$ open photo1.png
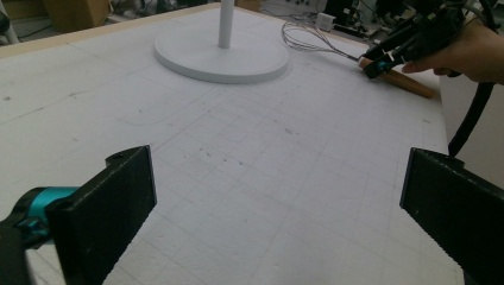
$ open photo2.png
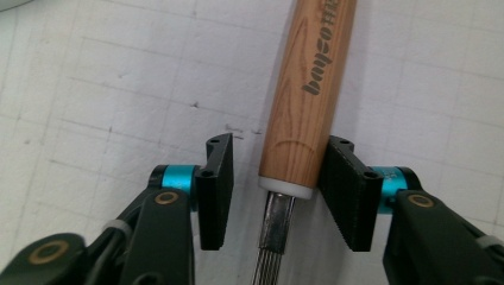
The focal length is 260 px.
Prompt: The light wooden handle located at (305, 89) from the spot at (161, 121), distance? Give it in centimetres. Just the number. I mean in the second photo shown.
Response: 6.4

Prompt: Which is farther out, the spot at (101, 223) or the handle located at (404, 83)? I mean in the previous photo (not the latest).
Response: handle located at (404, 83)

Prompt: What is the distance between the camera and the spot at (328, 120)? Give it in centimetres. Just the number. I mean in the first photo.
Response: 30.5

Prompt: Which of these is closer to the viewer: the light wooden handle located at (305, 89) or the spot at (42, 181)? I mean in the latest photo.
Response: light wooden handle located at (305, 89)

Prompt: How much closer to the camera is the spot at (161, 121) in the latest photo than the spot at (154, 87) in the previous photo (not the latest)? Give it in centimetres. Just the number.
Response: 19.3

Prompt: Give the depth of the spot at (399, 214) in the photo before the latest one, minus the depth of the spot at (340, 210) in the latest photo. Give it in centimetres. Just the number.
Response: 13.2

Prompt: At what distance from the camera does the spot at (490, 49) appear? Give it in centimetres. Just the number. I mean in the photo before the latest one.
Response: 33.4

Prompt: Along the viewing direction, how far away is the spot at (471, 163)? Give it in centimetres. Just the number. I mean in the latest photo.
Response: 10.5

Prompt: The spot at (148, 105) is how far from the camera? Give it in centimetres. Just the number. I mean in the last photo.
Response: 11.5

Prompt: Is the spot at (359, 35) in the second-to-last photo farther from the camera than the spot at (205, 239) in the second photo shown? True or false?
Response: true

